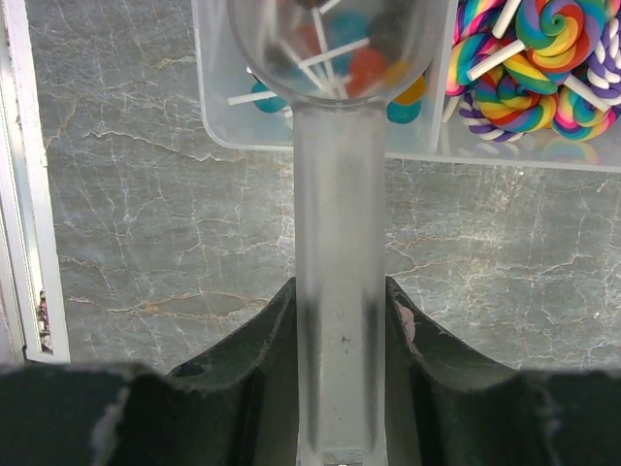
Prompt: Point x=377, y=258 vs point x=619, y=280: is the first one farther from the camera? Reply YES or NO.
Response: NO

Prompt: is the camera less than 300 mm away from point x=395, y=196
Reply YES or NO.
Response: YES

Prompt: How far off is point x=410, y=121 from whoever took this picture? (Unit: millimetres)
Response: about 142 mm

Prompt: How far does the camera sit from point x=262, y=306? (Unit: millimetres)
Response: about 236 mm

Prompt: Checking: how far is point x=65, y=66 from my camera right now? (Unit: millimetres)
Response: about 194 mm

Prompt: How far does point x=270, y=241 lie from the point of view of this shot? (Unit: millimetres)
Response: about 216 mm

Prompt: Distance, point x=270, y=241 to point x=65, y=66? (Unit: millimetres)
Response: about 119 mm

